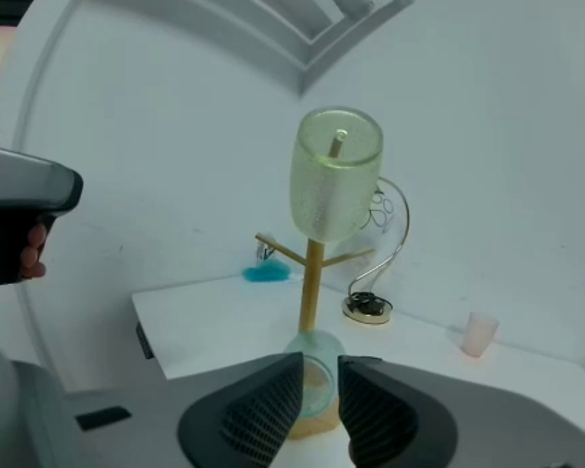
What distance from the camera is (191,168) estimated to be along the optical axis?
2.029ft

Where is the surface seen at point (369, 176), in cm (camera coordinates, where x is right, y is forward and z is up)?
(4.8, 12.2, 3.7)

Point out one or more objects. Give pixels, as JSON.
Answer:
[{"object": "blue cup", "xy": [316, 366]}]

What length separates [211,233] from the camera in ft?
2.295

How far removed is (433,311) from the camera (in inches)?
19.66

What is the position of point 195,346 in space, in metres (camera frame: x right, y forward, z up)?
(-0.197, 0.353, -0.216)

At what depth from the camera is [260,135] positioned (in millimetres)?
770

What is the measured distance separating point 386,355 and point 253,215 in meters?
0.660

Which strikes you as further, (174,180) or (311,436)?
(174,180)

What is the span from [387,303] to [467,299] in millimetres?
246

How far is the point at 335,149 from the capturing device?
114 mm

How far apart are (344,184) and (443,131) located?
619 millimetres

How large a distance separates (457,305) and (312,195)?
0.603m

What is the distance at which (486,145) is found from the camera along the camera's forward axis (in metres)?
0.404

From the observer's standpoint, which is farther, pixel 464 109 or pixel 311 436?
pixel 464 109

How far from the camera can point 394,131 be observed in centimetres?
59.0

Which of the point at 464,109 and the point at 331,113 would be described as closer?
the point at 331,113

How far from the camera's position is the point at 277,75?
0.766m
